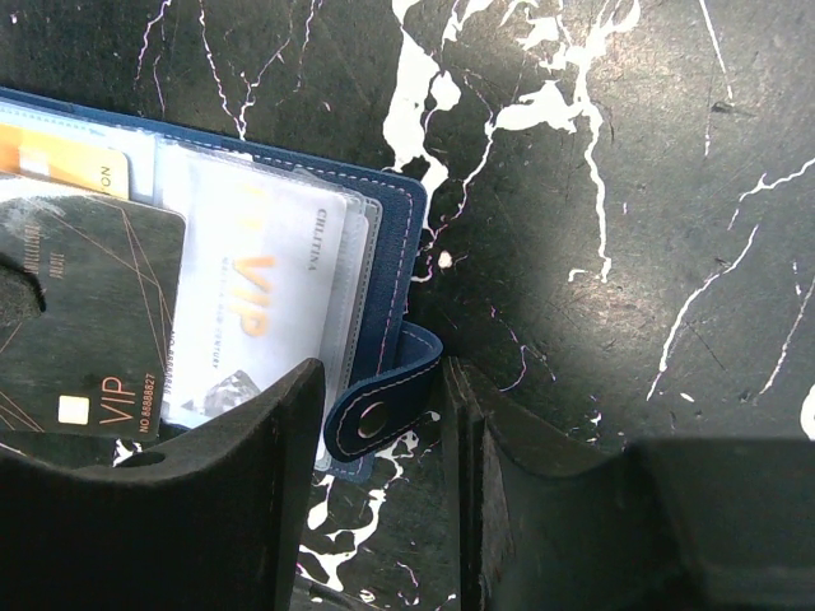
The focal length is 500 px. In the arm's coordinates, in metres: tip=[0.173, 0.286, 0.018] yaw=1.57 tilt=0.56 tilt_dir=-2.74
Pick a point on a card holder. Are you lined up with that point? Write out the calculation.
Card holder: at (395, 407)
Spot straight below the gripper: (381, 366)
Offset right in the picture ~ 0.009 m
Offset up in the picture ~ -0.002 m
Picture right, in the arm's axes = (cos(yaw), sin(yaw)) = (cos(1.57), sin(1.57)) = (0.001, 1.000)
Picture up, in the arm's axes = (-sin(yaw), cos(yaw)) = (-1.000, 0.001)
Move = offset right * picture right + offset up * picture up = 0.009 * (0.001, 1.000) + (-0.002) * (-1.000, 0.001) = (0.002, 0.009) m
New position = tip + move = (0.173, 0.286) + (0.002, 0.009) = (0.175, 0.295) m
Length of the move = sqrt(0.002**2 + 0.009**2) = 0.009 m
Lined up (within 0.02 m)? 0.009 < 0.02, so yes
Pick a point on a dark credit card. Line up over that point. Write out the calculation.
Dark credit card: at (83, 365)
Spot straight below the gripper: (381, 366)
Offset right in the picture ~ -0.094 m
Offset up in the picture ~ -0.005 m
Picture right, in the arm's axes = (cos(yaw), sin(yaw)) = (cos(1.57), sin(1.57)) = (0.001, 1.000)
Picture up, in the arm's axes = (-sin(yaw), cos(yaw)) = (-1.000, 0.001)
Move = offset right * picture right + offset up * picture up = -0.094 * (0.001, 1.000) + (-0.005) * (-1.000, 0.001) = (0.005, -0.094) m
New position = tip + move = (0.173, 0.286) + (0.005, -0.094) = (0.178, 0.192) m
Length of the move = sqrt(0.005**2 + (-0.094)**2) = 0.094 m
Lined up to begin with (within 0.02 m)? 0.094 >= 0.02, so no
